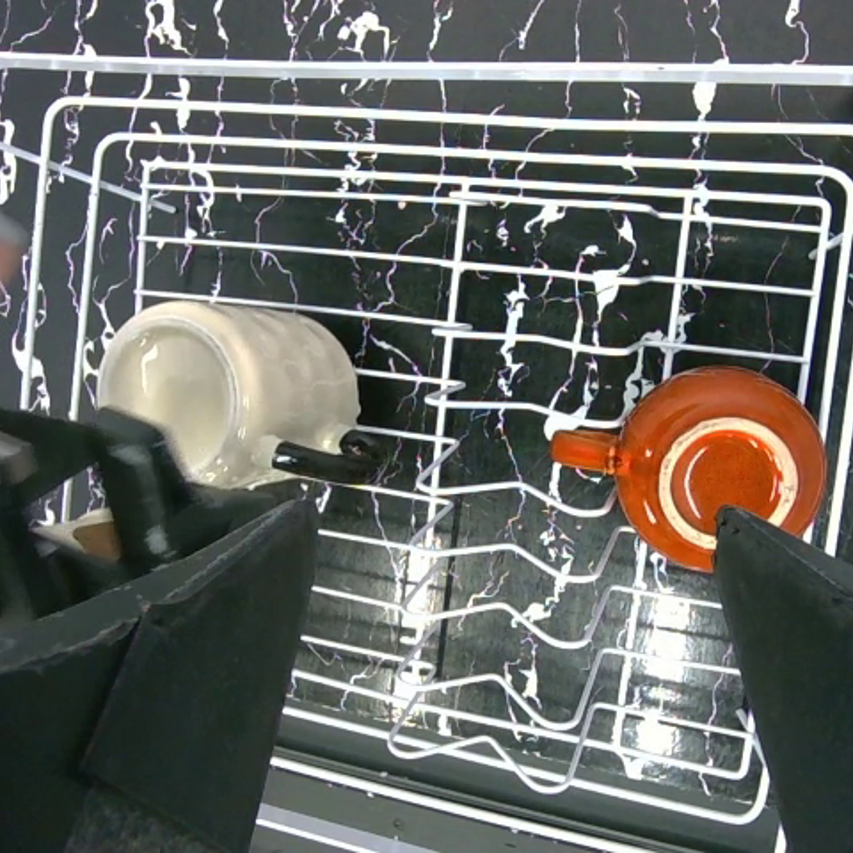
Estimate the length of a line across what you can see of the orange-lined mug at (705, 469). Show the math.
Actual size ≈ 7.9 cm
Opposite edges: (623, 509), (812, 420)
Size in the image = √((812 - 623)² + (509 - 420)²) = 209 px
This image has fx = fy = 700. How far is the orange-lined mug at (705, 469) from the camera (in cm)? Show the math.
Distance = focal length × actual size / size in the image = 700 × 7.9 / 209 = 26.5 cm
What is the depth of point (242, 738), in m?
0.110
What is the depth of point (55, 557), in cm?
20.3
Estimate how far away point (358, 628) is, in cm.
39.4
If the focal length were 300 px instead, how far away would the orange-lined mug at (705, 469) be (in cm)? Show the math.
Distance = focal length × actual size / size in the image = 300 × 7.9 / 209 = 11.3 cm
